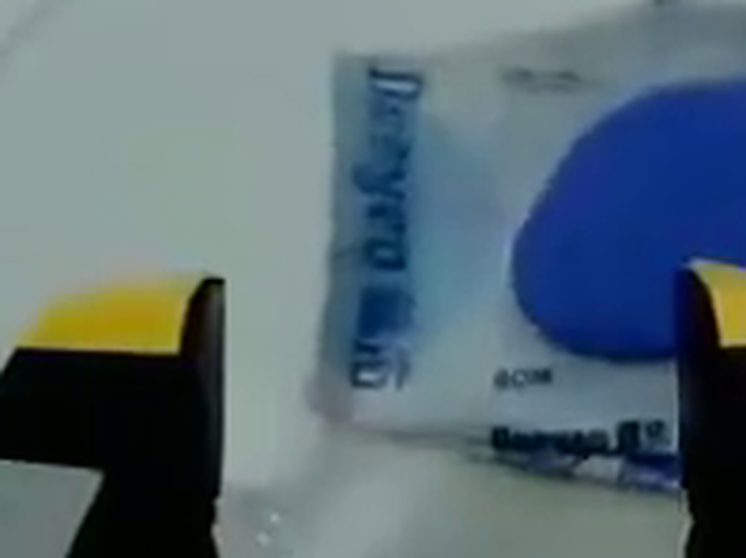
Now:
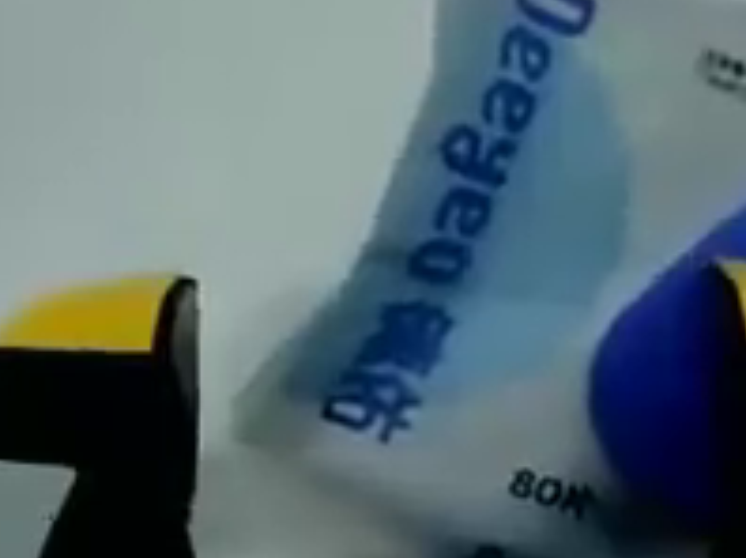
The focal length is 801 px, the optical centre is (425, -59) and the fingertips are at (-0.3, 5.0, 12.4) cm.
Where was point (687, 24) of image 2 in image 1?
[484, 63]
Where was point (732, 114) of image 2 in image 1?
[538, 102]
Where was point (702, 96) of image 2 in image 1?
[513, 99]
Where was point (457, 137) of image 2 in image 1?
[362, 172]
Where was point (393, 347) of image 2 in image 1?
[379, 321]
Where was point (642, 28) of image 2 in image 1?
[454, 78]
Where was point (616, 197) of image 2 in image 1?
[482, 181]
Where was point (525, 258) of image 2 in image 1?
[440, 237]
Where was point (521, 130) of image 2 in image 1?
[404, 159]
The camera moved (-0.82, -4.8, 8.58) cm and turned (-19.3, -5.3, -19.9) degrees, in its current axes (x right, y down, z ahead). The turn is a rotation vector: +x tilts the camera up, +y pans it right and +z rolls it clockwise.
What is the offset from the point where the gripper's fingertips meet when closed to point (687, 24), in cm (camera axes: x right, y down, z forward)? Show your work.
Same point in image 1: (484, 63)
Lens distortion: small
With the camera's turn undone = (484, 63) rotated by (19.3, 5.3, 19.9) degrees = (560, -178)
Parallax in y = -178 - 24 = -202 px
Pixels from centre = -178 - (-59) = -119 px
Depth = (focal length × move down - pixels from centre × move ahead) / parallax = (801 × (-4.8) - (-119) × 8.58) / (-202) = (-3844.8 - (-1021.02)) / (-202) = -2823.78 / (-202) = 14.0 cm
Right of the camera ≈ 4.8 cm
Down from the camera ≈ 1.5 cm
From the fingertips = (right, down, depth) - fingertips = (4.8, 1.5, 14.0) - (-0.3, 5.0, 12.4) = (5.1, -3.5, 1.6) cm
Between the fingers? no
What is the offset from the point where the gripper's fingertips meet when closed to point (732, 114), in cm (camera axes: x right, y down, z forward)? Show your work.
Same point in image 1: (538, 102)
Lens distortion: noticeable, but triangulation still works here
With the camera's turn undone = (538, 102) rotated by (19.3, 5.3, 19.9) degrees = (596, -123)
Parallax in y = -123 - 114 = -237 px
Pixels from centre = -123 - (-59) = -64 px
Depth = (focal length × move down - pixels from centre × move ahead) / parallax = (801 × (-4.8) - (-64) × 8.58) / (-237) = (-3844.8 - (-549.12)) / (-237) = -3295.68 / (-237) = 13.9 cm
Right of the camera ≈ 5.7 cm
Down from the camera ≈ 3.2 cm
From the fingertips = (right, down, depth) - fingertips = (5.7, 3.2, 13.9) - (-0.3, 5.0, 12.4) = (6.0, -1.8, 1.5) cm
Between the fingers? no
